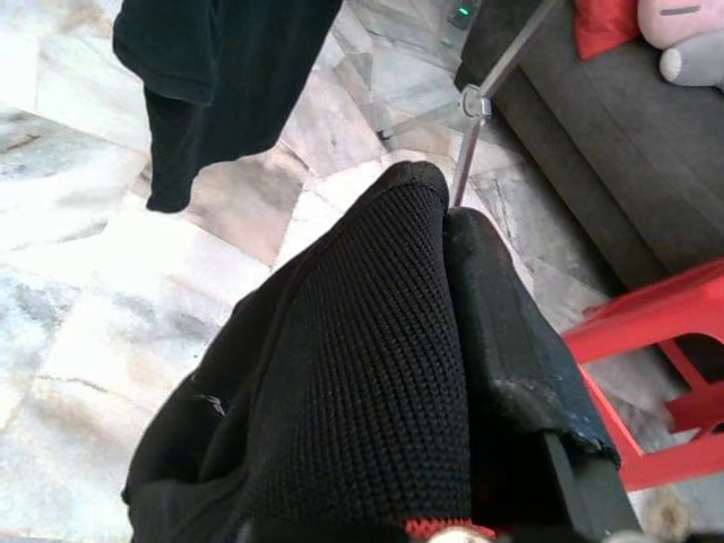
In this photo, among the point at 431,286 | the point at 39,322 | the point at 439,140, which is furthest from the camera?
the point at 439,140

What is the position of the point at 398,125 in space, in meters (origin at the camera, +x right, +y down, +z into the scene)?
(0.095, -0.383, 1.262)

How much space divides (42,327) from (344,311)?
2.755ft

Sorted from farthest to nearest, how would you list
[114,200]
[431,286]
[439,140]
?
1. [439,140]
2. [114,200]
3. [431,286]

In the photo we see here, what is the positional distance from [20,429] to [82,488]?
0.122 metres

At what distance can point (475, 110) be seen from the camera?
0.878 m

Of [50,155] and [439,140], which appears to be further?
[439,140]

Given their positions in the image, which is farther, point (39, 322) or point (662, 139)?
point (662, 139)

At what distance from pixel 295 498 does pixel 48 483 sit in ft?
2.508

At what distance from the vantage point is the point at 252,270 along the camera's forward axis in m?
0.898

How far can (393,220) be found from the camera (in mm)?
72

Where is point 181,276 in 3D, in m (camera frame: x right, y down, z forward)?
(-0.338, 0.024, 0.843)

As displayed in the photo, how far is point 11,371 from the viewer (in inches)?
26.76

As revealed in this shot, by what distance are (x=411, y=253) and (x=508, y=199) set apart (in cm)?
129.9

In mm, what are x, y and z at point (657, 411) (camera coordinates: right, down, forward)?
(708, 356, 1099)

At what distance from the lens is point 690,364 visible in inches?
42.76

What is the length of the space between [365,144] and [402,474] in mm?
1177

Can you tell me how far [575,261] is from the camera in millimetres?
1262

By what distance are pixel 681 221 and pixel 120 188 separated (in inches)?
45.63

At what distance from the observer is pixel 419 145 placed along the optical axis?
1.266 metres

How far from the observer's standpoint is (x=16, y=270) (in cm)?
75.3

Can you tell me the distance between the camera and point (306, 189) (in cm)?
104.3

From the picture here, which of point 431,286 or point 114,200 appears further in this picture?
point 114,200
